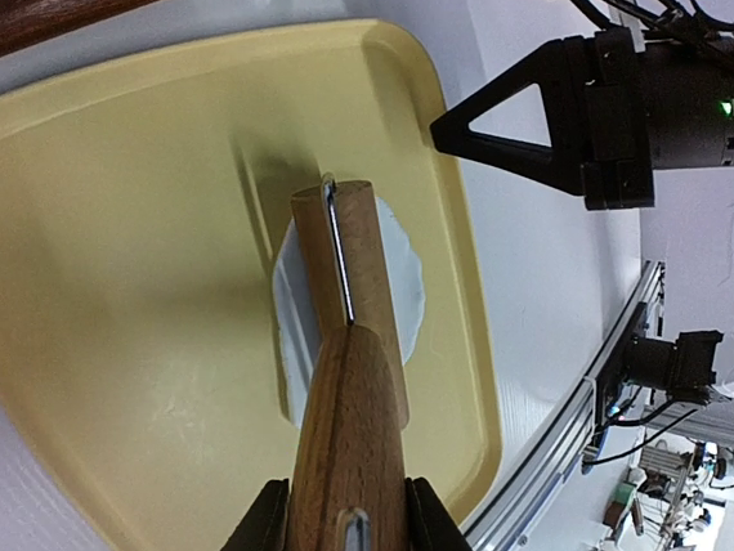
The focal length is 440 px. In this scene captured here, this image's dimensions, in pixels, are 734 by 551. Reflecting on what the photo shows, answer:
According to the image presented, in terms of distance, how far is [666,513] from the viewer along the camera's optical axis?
2.083m

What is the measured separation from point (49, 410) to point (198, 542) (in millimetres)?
87

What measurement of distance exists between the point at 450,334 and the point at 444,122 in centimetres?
11.7

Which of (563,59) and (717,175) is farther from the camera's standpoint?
(717,175)

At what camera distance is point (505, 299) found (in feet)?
0.950

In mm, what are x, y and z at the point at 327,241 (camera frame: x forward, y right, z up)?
(141, -13, 11)

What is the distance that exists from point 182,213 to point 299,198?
41mm

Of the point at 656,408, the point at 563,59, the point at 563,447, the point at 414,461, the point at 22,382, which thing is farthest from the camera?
the point at 656,408

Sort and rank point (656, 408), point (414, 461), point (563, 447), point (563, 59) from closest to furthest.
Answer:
1. point (563, 59)
2. point (414, 461)
3. point (563, 447)
4. point (656, 408)

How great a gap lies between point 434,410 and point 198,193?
179 mm

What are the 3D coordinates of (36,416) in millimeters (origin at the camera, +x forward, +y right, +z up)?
(110, -107, -47)

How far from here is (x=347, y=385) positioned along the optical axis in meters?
0.107

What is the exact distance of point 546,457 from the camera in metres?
0.365

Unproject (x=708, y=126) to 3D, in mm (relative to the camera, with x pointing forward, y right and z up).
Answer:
(128, 133, 57)

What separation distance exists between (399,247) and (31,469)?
17.8 cm

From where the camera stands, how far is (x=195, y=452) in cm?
15.0

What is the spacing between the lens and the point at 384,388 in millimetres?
112

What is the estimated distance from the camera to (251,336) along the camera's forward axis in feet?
0.537

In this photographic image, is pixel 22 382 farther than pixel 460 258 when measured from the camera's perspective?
No

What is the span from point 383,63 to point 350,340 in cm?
13.7

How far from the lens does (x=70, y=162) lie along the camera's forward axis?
11.2 centimetres

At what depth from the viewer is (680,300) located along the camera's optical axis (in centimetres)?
58.8

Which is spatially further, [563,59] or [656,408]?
[656,408]
